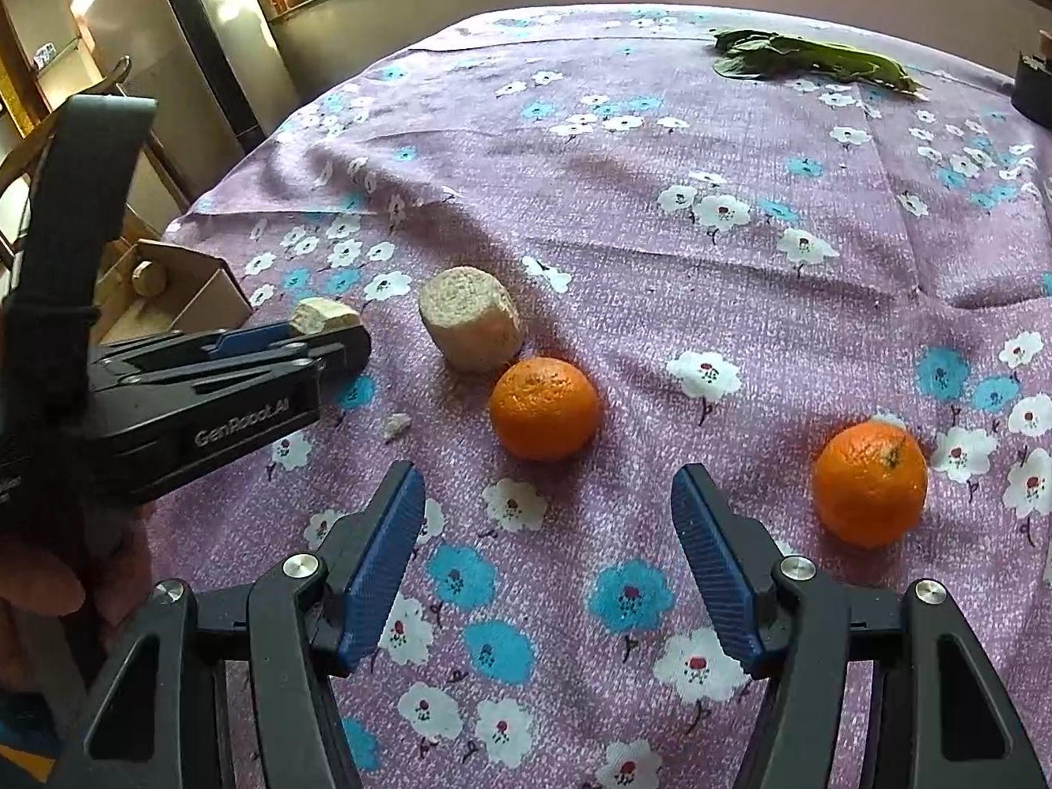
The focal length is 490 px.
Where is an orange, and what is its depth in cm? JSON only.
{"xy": [546, 409], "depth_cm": 14.4}
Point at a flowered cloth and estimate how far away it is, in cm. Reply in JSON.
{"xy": [766, 266], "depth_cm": 18.9}
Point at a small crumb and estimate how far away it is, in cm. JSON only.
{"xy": [396, 424], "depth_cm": 18.1}
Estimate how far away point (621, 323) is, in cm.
18.9
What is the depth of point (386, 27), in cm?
137.2
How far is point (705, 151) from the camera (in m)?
0.254
